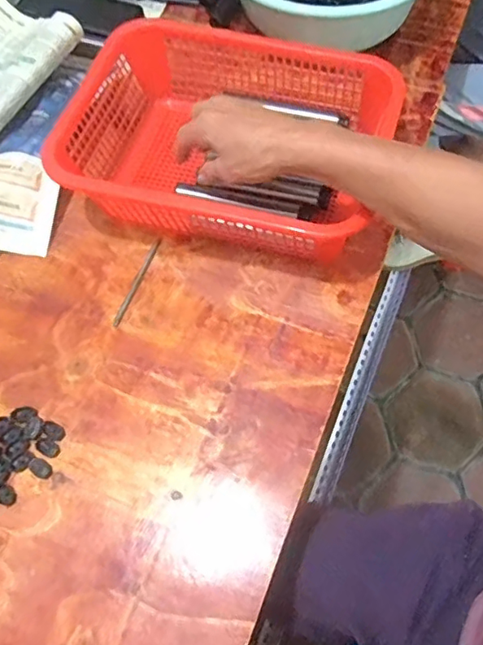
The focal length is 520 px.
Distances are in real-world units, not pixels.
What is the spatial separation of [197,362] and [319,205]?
22.1 centimetres

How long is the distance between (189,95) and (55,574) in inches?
21.92

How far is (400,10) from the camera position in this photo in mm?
654

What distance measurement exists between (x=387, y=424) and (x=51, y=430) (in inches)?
30.84

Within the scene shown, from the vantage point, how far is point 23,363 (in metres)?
0.554

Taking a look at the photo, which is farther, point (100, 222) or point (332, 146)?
point (100, 222)

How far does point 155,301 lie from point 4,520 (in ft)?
0.812

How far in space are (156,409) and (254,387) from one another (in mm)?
96

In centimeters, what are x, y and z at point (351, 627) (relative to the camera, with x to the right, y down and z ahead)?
(11.4, 31.3, 49.9)

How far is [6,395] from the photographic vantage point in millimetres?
539

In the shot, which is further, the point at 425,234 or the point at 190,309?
the point at 190,309

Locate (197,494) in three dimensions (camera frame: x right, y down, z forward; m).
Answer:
(-0.037, 0.157, 0.468)

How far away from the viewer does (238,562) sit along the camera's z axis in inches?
17.34

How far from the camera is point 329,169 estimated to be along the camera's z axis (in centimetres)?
45.3

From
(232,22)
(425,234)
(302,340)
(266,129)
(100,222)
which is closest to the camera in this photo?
(425,234)

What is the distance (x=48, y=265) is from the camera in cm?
61.0

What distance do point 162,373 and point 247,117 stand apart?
256 mm

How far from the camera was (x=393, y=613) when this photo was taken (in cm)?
48.8

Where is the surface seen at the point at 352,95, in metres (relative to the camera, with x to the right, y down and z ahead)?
(0.133, -0.261, 0.609)

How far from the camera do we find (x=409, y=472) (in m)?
1.050

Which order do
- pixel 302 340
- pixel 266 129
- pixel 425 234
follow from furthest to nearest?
pixel 302 340 → pixel 266 129 → pixel 425 234

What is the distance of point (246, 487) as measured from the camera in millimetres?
466
